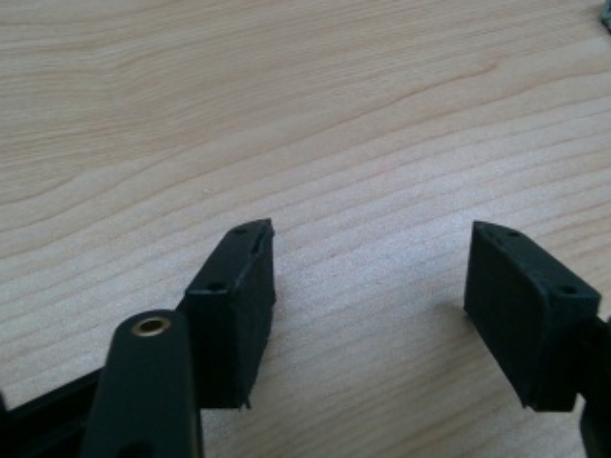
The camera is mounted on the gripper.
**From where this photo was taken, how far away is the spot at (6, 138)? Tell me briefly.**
Roughly 14.0 cm from the viewpoint.

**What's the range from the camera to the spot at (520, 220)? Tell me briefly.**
Somewhere near 12.1 cm.

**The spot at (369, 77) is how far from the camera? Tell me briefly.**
Around 15.6 cm.

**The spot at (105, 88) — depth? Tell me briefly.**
It's 15.2 cm away.

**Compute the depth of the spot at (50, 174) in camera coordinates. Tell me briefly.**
Depth: 13.2 cm.

